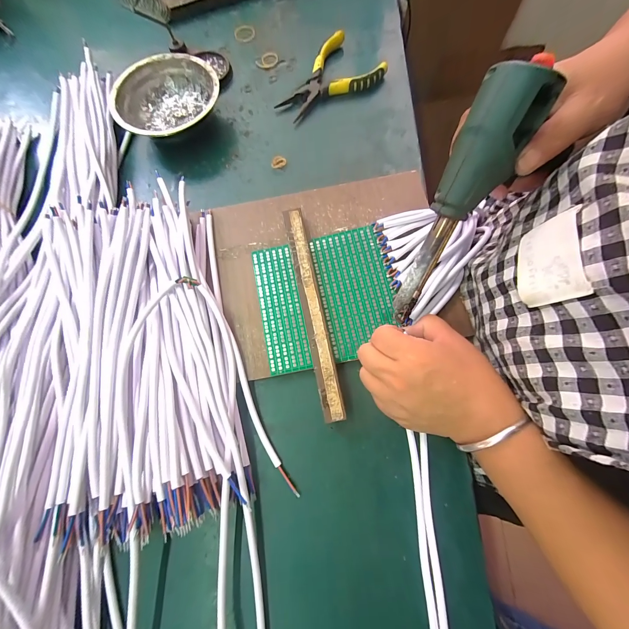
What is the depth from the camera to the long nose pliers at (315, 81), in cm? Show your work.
Edge pixels: (340, 29), (278, 109)
True size across the line of sight ≈ 13.3 cm
Size in pixels = √((340 − 278)² + (109 − 29)²) = 101 px
Focal length ≈ 280 px
Depth = focal length × true size / size in pixels = 280 × 13.3 / 101 = 36.9 cm
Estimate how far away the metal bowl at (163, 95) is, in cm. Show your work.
Edge pixels: (108, 95), (218, 95)
True size across the line of sight ≈ 13.9 cm
Size in pixels = 218 − 108 = 110 px
Depth = focal length × true size / size in pixels = 280 × 13.9 / 110 = 35.4 cm
